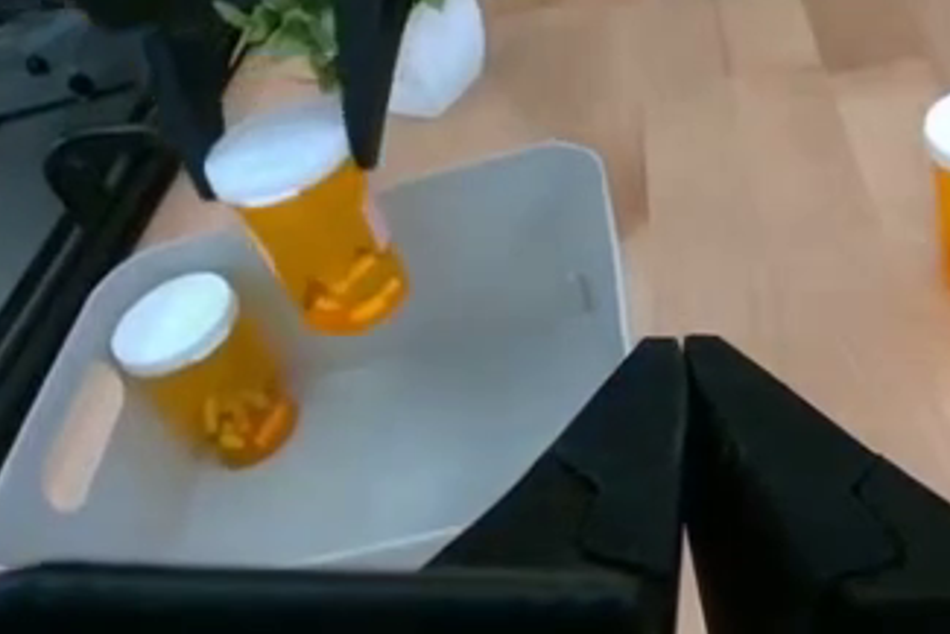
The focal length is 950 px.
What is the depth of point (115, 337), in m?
0.34
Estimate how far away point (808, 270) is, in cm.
36.7
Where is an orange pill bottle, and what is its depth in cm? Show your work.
Position in the image: (317, 238)
Endpoints: (252, 120), (383, 317)
Apparent size = √((383 − 252)² + (317 − 120)²) = 237 px
Real size ≈ 7.6 cm
Distance = focal length × real size ÷ apparent size = 950 × 7.6 ÷ 237 = 30.5 cm
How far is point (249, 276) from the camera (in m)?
0.36
